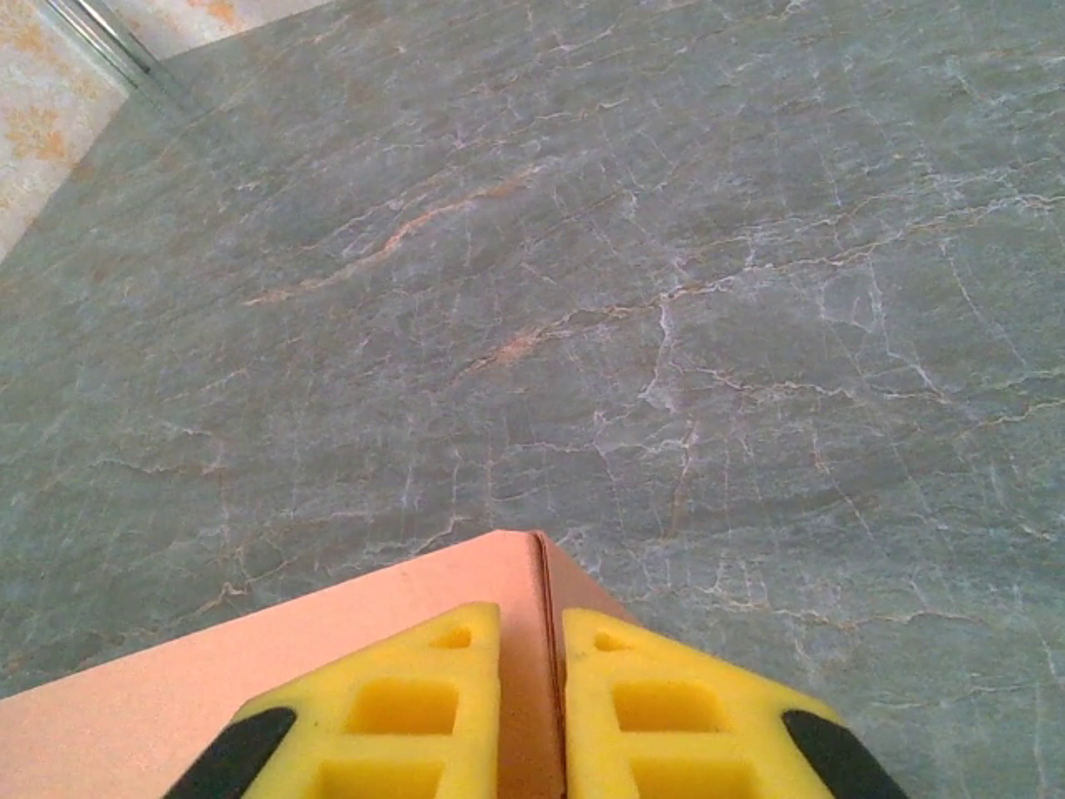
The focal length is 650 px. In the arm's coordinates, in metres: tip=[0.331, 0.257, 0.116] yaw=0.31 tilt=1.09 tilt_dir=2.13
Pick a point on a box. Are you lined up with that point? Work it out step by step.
Box: at (112, 731)
Spot straight below the gripper: (541, 638)
Error right in the picture ≈ -0.084 m
Error up in the picture ≈ -0.009 m
Picture right, in the arm's axes = (cos(yaw), sin(yaw)) = (cos(0.31), sin(0.31)) = (0.952, 0.305)
Picture up, in the arm's axes = (-sin(yaw), cos(yaw)) = (-0.305, 0.952)
Move = error right * picture right + error up * picture up = -0.084 * (0.952, 0.305) + (-0.009) * (-0.305, 0.952) = (-0.077, -0.034) m
Target = tip + move = (0.331, 0.257) + (-0.077, -0.034) = (0.254, 0.223) m
Distance to move = sqrt((-0.077)^2 + (-0.034)^2) = 0.084 m
Lined up (within 0.02 m)? 0.084 >= 0.02, so no
